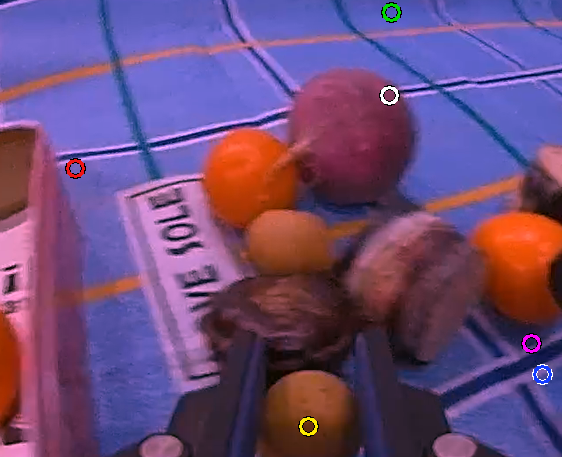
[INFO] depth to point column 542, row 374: 6 in
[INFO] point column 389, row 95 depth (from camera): 7 in
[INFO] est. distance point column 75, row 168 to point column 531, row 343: 8 in
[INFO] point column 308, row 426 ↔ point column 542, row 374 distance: 3 in
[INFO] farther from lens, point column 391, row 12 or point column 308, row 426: point column 391, row 12
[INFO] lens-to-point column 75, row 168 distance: 9 in
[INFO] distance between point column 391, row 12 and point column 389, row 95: 8 in
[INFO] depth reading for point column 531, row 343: 6 in
